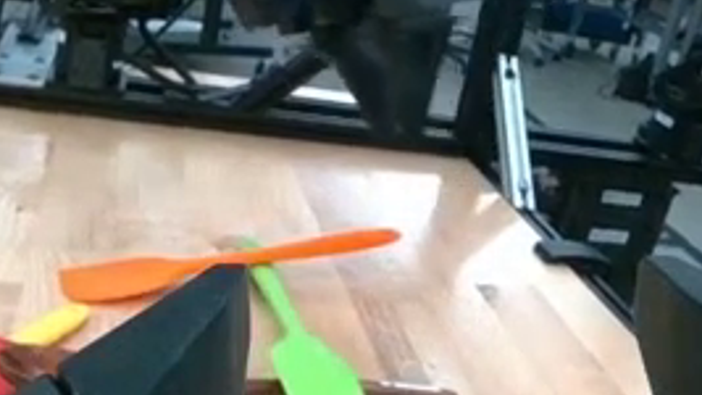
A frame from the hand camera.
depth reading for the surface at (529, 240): 64.9 centimetres
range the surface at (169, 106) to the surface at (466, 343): 36.7 centimetres
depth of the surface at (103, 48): 72.2 centimetres
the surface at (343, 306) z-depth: 50.2 centimetres
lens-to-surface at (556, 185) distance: 84.0 centimetres
